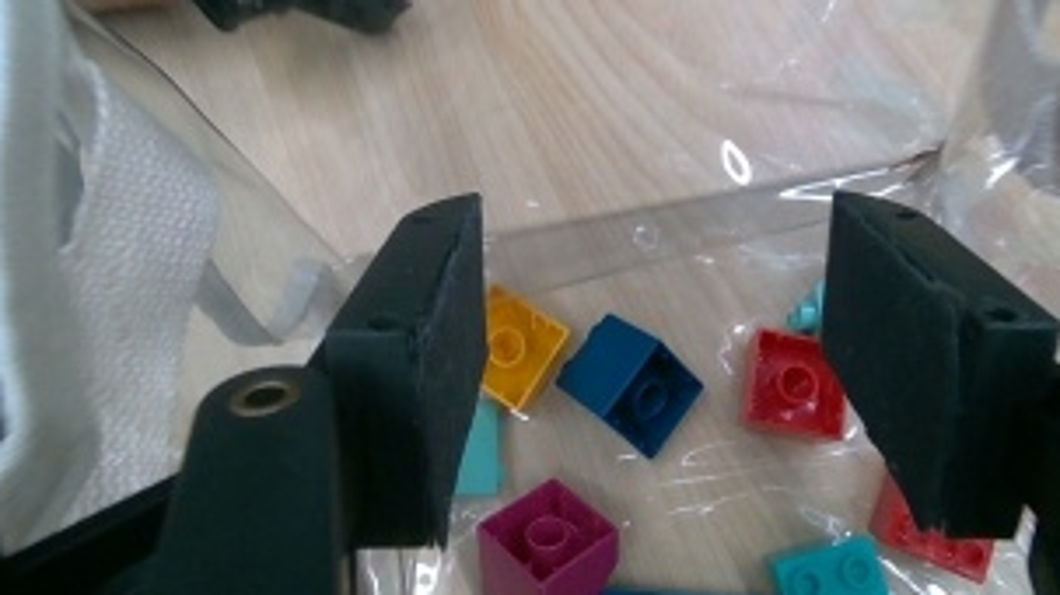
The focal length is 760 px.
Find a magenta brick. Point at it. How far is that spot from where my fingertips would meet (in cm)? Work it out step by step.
Where the fingertips would meet: at (653, 240), depth ≈ 11.2 cm
Magenta brick: at (547, 540), depth ≈ 23.6 cm
Forward = object depth − fingertip depth = 23.6 − 11.2 = 12.4 cm
Right of the fingertips ≈ -2.3 cm
Down from the fingertips ≈ 10.1 cm
Total distance = √(forward² + right² + down²) = √(12.4² + (-2.3)² + 10.1²) = 16.2 cm
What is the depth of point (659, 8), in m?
0.321
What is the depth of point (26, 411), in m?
0.080
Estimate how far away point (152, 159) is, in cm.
14.5
